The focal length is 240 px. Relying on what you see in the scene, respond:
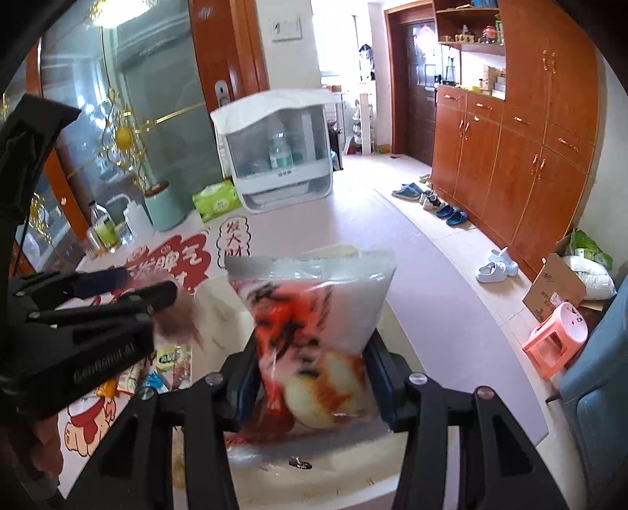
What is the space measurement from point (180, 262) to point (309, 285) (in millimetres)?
517

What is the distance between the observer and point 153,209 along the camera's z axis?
571mm

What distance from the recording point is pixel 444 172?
1725mm

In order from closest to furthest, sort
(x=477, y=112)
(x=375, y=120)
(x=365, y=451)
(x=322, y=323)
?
(x=322, y=323)
(x=365, y=451)
(x=477, y=112)
(x=375, y=120)

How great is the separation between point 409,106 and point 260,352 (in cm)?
333.3

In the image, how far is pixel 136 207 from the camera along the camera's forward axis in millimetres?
560

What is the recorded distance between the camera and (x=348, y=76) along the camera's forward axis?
2.327m

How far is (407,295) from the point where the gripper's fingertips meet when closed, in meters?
0.286

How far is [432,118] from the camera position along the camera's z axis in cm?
209.1

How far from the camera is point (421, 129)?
2.360 meters

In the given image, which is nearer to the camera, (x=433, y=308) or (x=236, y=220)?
(x=433, y=308)

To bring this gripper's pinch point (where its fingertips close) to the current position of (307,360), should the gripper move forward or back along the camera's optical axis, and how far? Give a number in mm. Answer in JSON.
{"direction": "back", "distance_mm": 41}

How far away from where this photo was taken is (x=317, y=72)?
0.516 meters

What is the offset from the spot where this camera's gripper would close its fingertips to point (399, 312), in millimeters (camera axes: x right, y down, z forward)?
(129, 30, 222)

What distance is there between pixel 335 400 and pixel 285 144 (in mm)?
556

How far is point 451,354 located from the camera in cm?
28.7

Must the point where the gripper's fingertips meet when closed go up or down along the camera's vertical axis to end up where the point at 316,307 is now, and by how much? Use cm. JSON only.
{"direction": "up", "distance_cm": 2.2}

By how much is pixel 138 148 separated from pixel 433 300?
87.5 centimetres

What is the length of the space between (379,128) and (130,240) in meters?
3.171

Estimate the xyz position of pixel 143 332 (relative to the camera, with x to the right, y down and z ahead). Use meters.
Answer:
(-0.080, 0.029, 0.088)

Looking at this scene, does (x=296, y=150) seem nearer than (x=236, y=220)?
Yes

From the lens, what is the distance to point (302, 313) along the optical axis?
92 mm

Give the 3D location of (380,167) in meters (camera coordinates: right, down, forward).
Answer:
(0.762, -1.191, 2.536)

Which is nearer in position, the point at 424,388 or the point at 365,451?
the point at 424,388

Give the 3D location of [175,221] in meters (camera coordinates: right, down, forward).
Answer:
(-0.422, -0.146, 0.627)

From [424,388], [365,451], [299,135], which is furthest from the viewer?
[299,135]

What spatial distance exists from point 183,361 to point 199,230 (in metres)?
0.396
